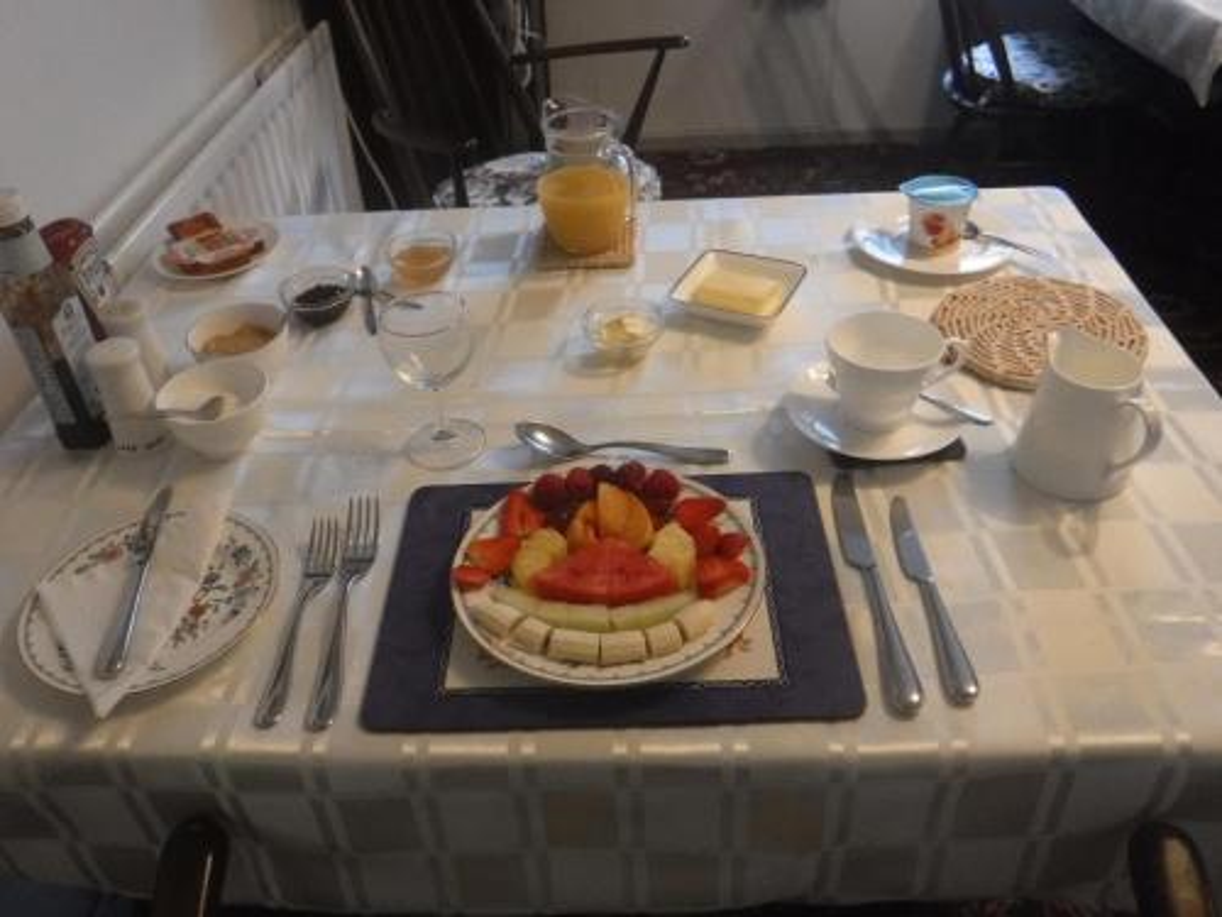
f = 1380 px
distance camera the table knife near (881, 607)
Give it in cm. 89.0 centimeters
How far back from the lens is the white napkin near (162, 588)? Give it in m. 0.930 meters
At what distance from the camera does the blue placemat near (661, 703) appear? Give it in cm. 84.2 centimeters
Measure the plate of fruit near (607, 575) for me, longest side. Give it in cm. 19.9 centimeters
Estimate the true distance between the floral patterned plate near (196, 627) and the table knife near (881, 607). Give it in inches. 17.5 inches
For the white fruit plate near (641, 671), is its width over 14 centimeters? Yes
